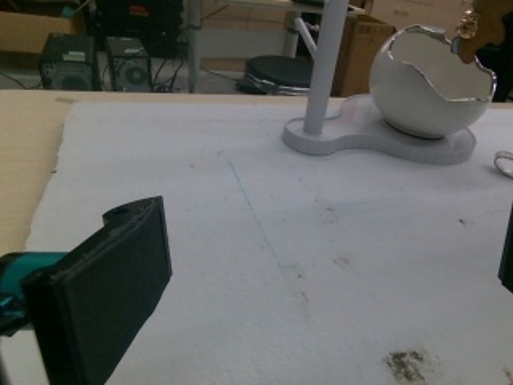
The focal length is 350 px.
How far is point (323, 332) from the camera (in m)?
0.186
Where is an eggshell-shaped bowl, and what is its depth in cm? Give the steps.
Pixel: (433, 92)
Endpoints: (382, 49), (471, 123)
Apparent span = sqrt((471 - 382)^2 + (123 - 49)^2) = 116 px
Actual span ≈ 12.2 cm
Distance from the camera = focal length * actual span / apparent span = 350 * 12.2 / 116 = 36.8 cm
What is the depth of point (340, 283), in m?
0.217
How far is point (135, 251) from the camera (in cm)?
7.1
